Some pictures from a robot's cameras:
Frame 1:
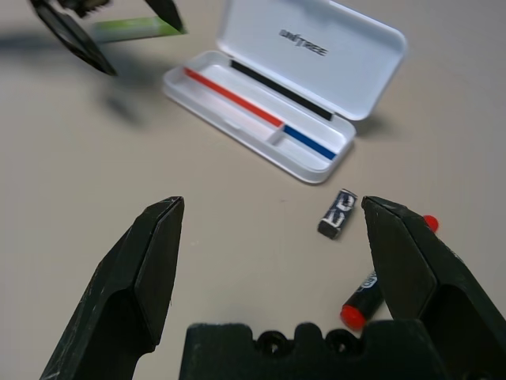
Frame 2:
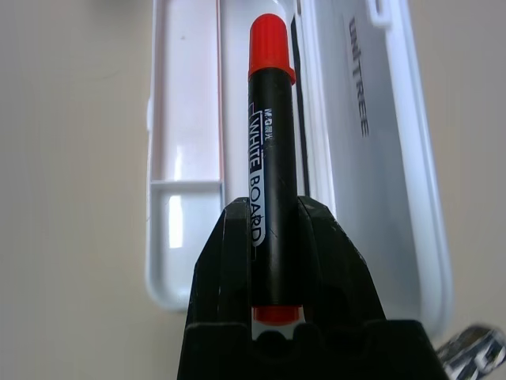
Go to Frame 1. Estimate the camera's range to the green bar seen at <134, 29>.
0.382m
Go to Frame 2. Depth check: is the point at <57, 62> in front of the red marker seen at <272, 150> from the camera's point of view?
Nope
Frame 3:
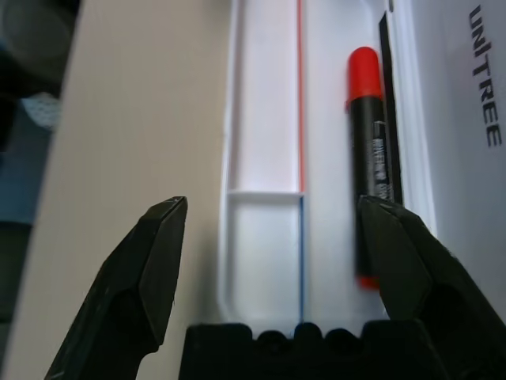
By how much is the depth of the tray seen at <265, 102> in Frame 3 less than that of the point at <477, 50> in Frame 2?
0.053m
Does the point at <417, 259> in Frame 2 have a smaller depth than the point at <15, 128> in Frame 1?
Yep
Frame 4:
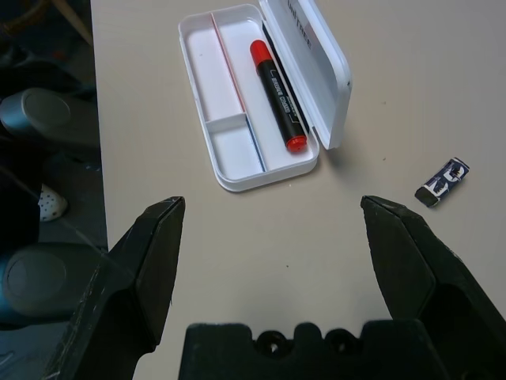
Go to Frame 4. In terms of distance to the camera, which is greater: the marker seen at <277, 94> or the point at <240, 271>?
The marker seen at <277, 94>
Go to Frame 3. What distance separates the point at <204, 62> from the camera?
0.177m
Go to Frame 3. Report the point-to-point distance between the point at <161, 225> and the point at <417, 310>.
0.076m
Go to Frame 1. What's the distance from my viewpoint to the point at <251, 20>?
0.329m
